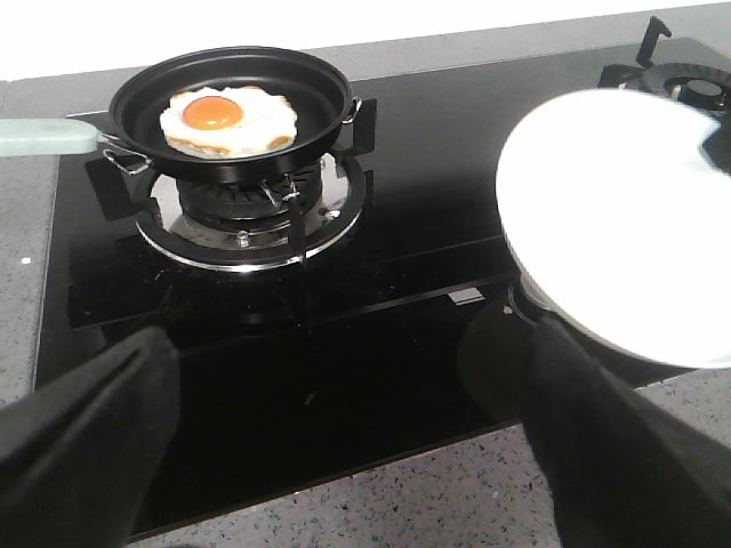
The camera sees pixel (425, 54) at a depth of 0.661 metres.
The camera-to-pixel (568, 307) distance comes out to 0.278 metres.
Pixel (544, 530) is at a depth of 0.267 metres.
